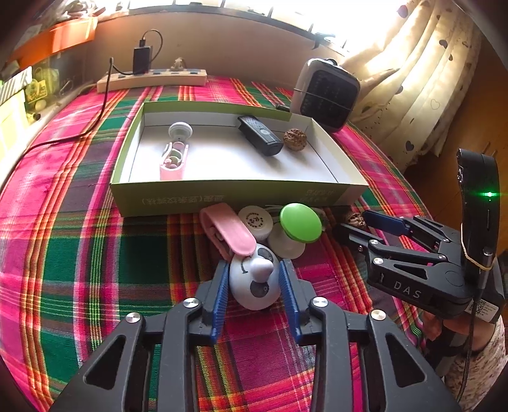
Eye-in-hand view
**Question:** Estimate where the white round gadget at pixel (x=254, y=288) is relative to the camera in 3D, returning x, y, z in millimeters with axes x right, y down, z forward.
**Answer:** 0, 43, 109

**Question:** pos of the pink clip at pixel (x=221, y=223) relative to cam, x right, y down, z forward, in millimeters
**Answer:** -21, 5, 124

